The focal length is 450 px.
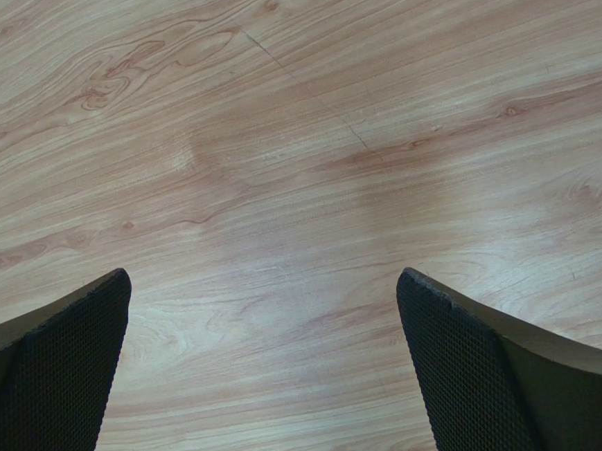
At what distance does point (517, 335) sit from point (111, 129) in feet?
1.009

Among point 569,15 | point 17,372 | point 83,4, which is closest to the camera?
point 17,372

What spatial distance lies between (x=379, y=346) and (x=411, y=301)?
5.94 inches

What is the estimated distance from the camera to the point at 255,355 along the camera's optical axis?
0.304 metres

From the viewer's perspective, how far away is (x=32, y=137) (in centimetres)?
33.9

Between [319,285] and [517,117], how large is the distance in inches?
5.92

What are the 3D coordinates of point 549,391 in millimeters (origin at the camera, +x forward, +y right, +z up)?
(74, 39, -27)

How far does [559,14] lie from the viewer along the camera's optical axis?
0.246 meters

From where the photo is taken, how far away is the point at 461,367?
0.106 m

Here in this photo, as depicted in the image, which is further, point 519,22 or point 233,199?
point 233,199

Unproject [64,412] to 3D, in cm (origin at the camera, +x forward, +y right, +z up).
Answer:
(9.8, -5.4, -4.3)

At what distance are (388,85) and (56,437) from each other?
0.798ft

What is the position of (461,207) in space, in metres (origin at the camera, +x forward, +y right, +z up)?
(0.265, 0.092, 0.010)

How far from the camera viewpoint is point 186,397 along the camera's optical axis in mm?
321

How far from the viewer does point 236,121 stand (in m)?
0.296

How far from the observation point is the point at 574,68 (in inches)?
9.71

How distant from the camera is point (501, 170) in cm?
25.9

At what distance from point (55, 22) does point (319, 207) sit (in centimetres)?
25.0

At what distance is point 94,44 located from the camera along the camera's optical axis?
0.319 m

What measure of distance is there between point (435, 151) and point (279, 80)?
4.20 inches

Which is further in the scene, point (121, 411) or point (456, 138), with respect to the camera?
point (121, 411)

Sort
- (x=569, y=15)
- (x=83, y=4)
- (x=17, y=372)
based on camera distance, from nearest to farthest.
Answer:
(x=17, y=372) → (x=569, y=15) → (x=83, y=4)

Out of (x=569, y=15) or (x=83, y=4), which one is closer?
(x=569, y=15)
